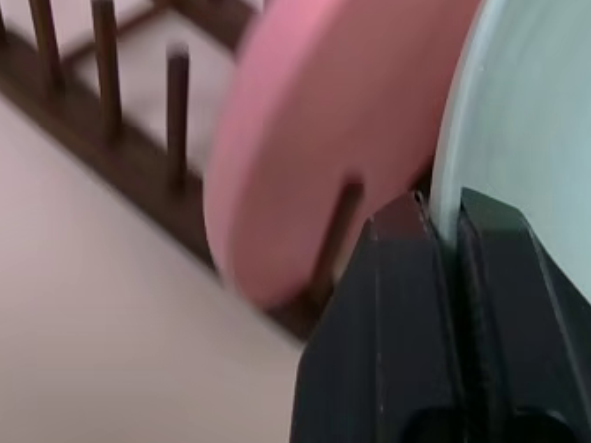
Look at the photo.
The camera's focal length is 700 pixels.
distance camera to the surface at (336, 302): 0.073 metres
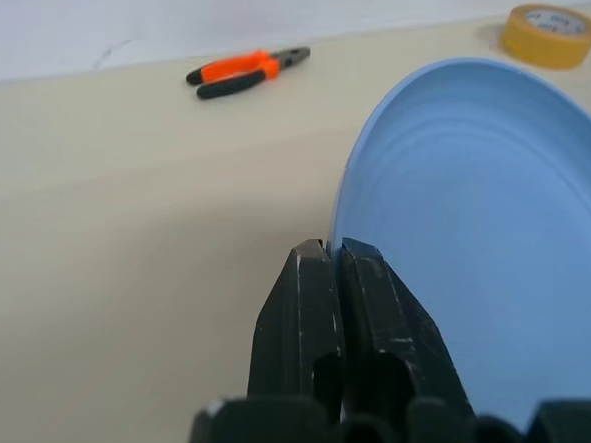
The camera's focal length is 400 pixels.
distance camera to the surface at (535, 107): 0.172 metres
